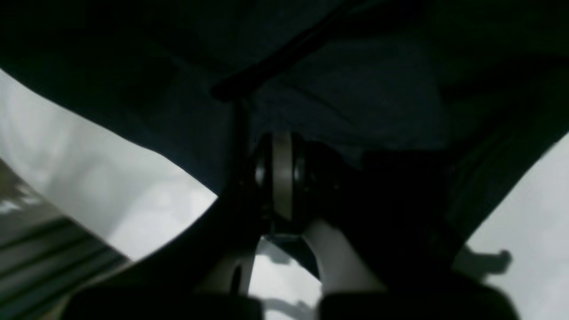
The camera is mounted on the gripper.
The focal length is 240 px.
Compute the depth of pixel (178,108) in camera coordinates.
7.9 in
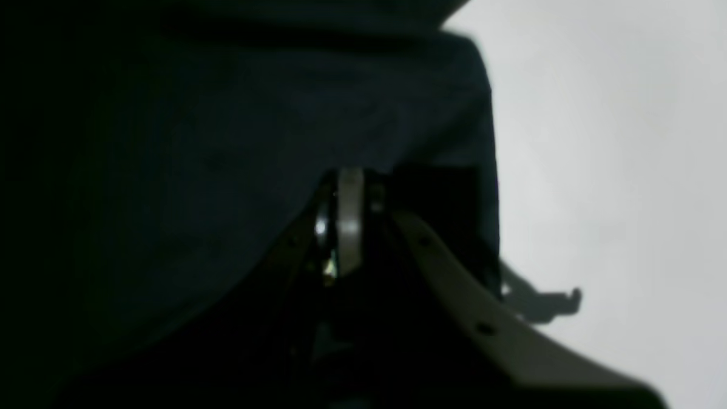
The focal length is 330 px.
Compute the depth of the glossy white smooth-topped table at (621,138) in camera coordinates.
6.1 in
